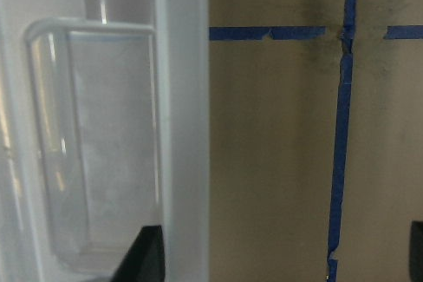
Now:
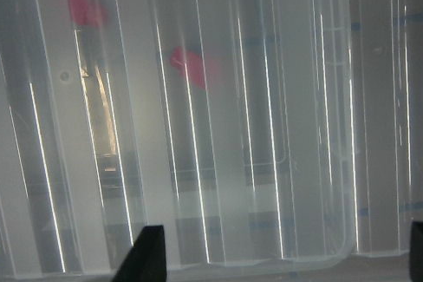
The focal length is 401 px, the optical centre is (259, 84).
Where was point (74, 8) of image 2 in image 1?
out of view
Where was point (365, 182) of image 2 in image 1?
out of view
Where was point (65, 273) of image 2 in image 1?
out of view
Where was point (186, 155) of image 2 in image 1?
out of view
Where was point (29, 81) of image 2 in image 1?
out of view
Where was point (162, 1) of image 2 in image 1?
out of view
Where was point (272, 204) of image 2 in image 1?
out of view
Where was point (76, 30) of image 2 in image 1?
out of view
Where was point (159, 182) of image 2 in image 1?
out of view
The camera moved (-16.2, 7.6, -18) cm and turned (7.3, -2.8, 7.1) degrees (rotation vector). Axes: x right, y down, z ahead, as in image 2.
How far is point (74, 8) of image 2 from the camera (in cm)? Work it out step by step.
Same point in image 1: out of view, so can't triangulate
Depth by eye ≈ 29.9 cm
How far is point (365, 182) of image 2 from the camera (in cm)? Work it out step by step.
Same point in image 1: out of view, so can't triangulate
Depth by eye ≈ 32.0 cm
